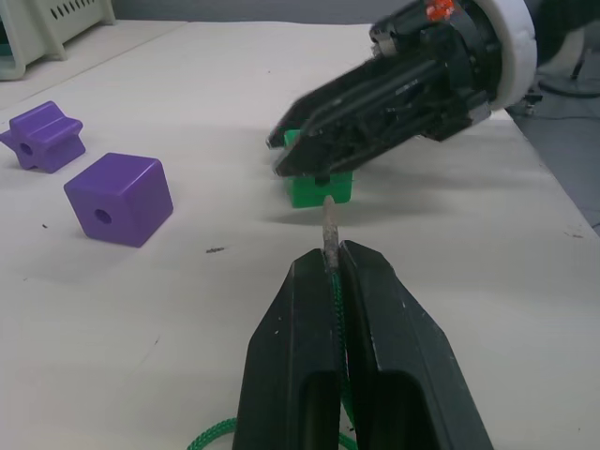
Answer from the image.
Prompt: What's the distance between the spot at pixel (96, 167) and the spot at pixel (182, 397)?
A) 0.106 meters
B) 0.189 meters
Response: A

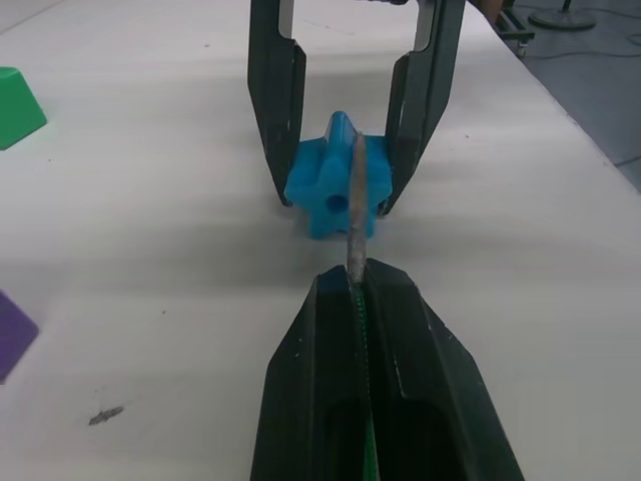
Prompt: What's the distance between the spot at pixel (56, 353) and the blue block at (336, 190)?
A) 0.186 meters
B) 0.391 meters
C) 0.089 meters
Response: C

